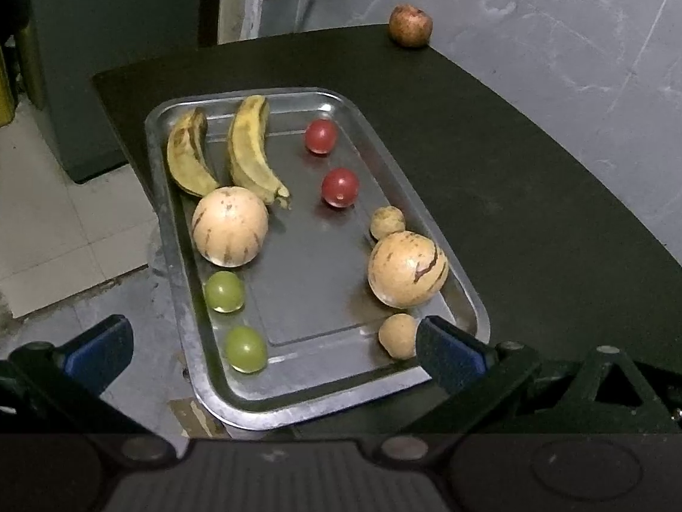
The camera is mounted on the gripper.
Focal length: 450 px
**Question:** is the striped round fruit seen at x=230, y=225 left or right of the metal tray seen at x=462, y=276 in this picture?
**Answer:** left

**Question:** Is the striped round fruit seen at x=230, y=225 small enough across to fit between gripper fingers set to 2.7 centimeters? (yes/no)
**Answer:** no

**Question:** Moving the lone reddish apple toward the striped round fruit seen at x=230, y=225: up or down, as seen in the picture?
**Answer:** down

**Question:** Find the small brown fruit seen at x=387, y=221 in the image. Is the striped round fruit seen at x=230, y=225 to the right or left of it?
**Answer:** left

